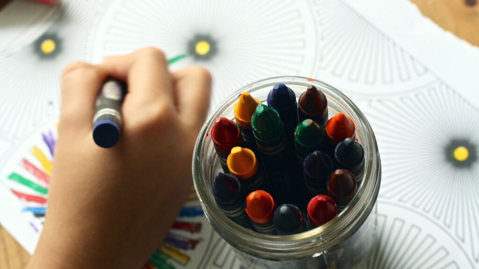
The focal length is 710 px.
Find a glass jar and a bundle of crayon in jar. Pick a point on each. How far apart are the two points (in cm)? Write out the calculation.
Glass jar: at (317, 240), depth ≈ 25.1 cm
Bundle of crayon in jar: at (285, 162), depth ≈ 27.9 cm
Difference across the image ≈ 2.8 cm
Depth difference = 27.9 - 25.1 = 2.8 cm
Total distance = √(difference across the image² + depth difference²) = √(2.8² + 2.8²) = 4.0 cm
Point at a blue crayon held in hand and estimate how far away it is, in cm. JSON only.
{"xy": [108, 113], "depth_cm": 32.4}
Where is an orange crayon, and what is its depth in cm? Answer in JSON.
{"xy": [245, 117], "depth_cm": 26.5}
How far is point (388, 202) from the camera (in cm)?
31.8
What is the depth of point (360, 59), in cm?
35.7
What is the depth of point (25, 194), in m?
0.349
